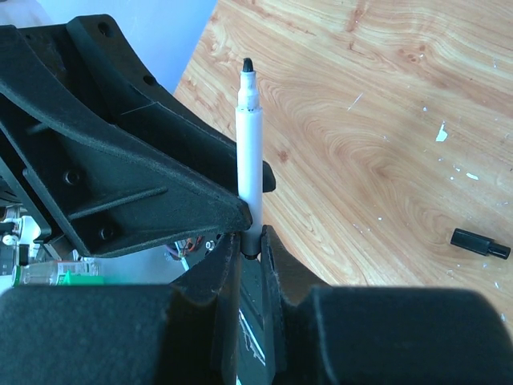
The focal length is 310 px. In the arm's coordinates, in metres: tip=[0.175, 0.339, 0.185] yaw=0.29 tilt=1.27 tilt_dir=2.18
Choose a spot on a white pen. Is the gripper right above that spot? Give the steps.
White pen: at (248, 111)
Going straight down, the gripper lands at: (240, 231)
Gap right in the picture ≈ 0.044 m
Gap up in the picture ≈ 0.031 m
Picture right, in the arm's axes = (cos(yaw), sin(yaw)) = (cos(0.29), sin(0.29)) = (0.958, 0.286)
Picture up, in the arm's axes = (-sin(yaw), cos(yaw)) = (-0.286, 0.958)
Move = gap right × picture right + gap up × picture up = 0.044 × (0.958, 0.286) + 0.031 × (-0.286, 0.958) = (0.033, 0.042) m
Target = tip + move = (0.175, 0.339) + (0.033, 0.042) = (0.208, 0.381) m
Length of the move = √(0.033² + 0.042²) = 0.053 m
Lined up (within 0.02 m)? 0.053 ≥ 0.02, so no
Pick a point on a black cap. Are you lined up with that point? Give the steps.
Black cap: at (466, 240)
Going straight down, the gripper lands at: (240, 231)
Gap right in the picture ≈ 0.060 m
Gap up in the picture ≈ 0.004 m
Picture right, in the arm's axes = (cos(yaw), sin(yaw)) = (cos(0.29), sin(0.29)) = (0.958, 0.286)
Picture up, in the arm's axes = (-sin(yaw), cos(yaw)) = (-0.286, 0.958)
Move = gap right × picture right + gap up × picture up = 0.060 × (0.958, 0.286) + 0.004 × (-0.286, 0.958) = (0.056, 0.021) m
Target = tip + move = (0.175, 0.339) + (0.056, 0.021) = (0.231, 0.360) m
Length of the move = √(0.056² + 0.021²) = 0.060 m
Lined up (within 0.02 m)? 0.060 ≥ 0.02, so no
